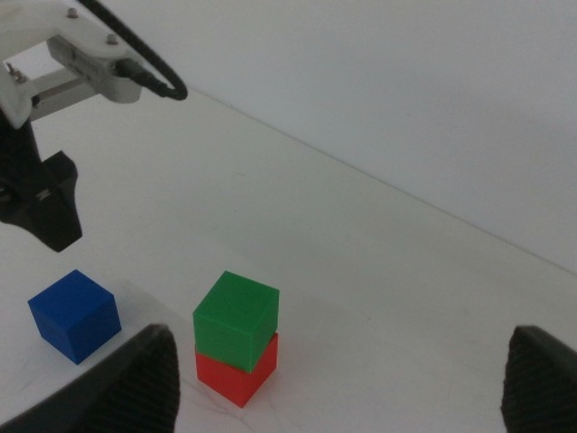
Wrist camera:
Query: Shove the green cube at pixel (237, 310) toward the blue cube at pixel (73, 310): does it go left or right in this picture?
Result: left
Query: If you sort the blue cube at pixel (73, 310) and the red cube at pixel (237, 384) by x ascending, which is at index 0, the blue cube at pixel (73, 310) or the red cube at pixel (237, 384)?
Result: the blue cube
